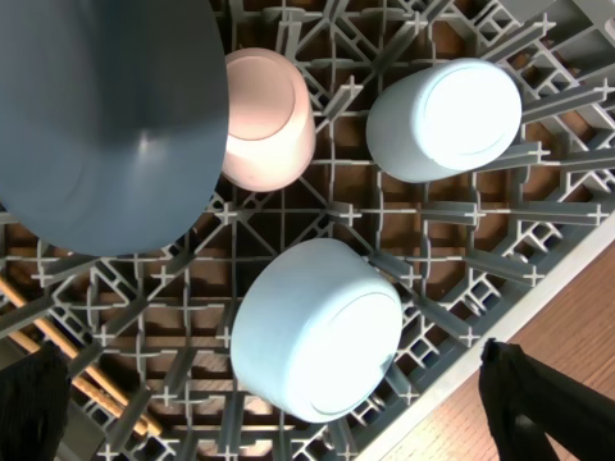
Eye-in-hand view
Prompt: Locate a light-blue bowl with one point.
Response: (314, 332)

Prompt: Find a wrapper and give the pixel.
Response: not in view

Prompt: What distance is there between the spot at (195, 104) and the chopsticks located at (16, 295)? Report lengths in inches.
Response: around 9.3 inches

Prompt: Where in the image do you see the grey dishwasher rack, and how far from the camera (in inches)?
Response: (461, 243), 14.1 inches

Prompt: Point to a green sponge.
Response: not in frame

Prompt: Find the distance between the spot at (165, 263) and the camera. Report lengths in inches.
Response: around 12.9 inches

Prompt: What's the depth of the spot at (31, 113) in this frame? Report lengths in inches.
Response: around 7.8 inches

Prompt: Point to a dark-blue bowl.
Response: (83, 117)

